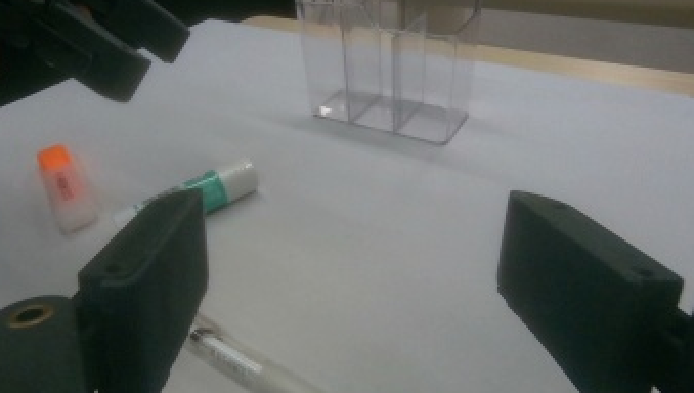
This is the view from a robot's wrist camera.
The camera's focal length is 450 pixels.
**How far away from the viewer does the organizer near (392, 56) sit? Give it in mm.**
Approx. 322 millimetres.

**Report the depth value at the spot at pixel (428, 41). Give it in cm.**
Approx. 30.4 centimetres.

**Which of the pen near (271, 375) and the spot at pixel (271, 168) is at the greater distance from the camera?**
The spot at pixel (271, 168).

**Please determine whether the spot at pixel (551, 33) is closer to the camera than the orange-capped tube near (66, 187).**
No.

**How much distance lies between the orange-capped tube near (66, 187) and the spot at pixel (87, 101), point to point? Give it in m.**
Approx. 0.181 metres.

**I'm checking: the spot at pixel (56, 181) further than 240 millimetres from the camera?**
Yes.

